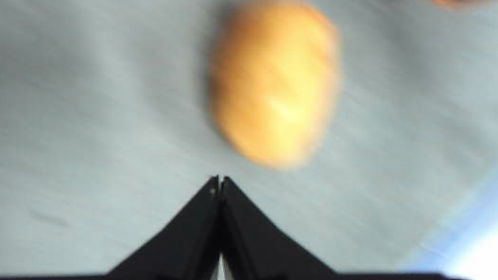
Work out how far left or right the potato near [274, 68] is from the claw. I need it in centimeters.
right: 2.7
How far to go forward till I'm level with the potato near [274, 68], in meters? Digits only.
0.091
